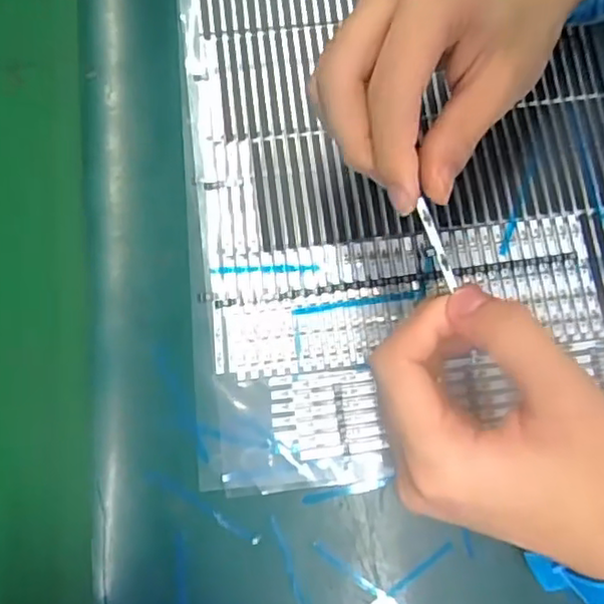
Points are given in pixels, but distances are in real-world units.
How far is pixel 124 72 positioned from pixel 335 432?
0.731 ft

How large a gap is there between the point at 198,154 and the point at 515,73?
0.17 m

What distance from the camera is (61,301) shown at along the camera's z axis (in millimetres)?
362

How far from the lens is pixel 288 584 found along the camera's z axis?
31.3cm

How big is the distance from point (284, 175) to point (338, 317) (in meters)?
0.08

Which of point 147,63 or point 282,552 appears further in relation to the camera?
point 147,63

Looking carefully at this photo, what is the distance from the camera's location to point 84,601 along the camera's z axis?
1.043 feet

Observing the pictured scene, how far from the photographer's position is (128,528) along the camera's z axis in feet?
1.05

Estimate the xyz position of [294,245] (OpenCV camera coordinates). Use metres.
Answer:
(-0.004, -0.029, 0.337)

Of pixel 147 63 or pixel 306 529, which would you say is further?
pixel 147 63

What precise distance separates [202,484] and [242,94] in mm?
201

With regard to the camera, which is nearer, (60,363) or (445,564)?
(445,564)

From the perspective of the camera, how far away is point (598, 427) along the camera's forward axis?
0.744ft

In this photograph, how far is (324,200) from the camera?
344 mm

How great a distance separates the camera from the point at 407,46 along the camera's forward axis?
0.23 meters

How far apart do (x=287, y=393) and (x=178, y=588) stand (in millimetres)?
100

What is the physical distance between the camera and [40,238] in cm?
37.1

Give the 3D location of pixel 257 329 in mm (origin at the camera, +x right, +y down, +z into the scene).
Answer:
(-22, 13, 333)

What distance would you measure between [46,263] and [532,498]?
27.5 cm

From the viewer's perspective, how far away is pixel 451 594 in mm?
309

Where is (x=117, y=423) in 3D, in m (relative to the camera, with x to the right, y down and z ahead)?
(-0.090, 0.059, 0.330)
